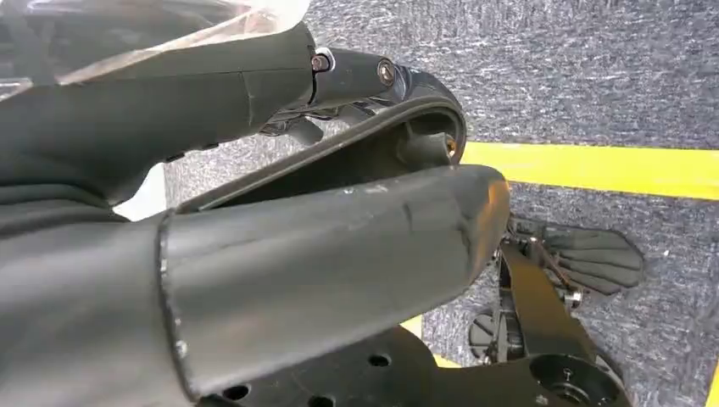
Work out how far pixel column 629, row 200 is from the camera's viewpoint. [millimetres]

489mm.

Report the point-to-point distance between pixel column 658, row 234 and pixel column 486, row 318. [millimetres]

310mm.

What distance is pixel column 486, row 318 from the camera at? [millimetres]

675mm.

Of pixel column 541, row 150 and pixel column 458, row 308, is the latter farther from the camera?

Yes.

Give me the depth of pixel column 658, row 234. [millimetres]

476mm.

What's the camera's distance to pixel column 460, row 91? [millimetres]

614mm.

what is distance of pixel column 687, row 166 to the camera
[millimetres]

447mm.

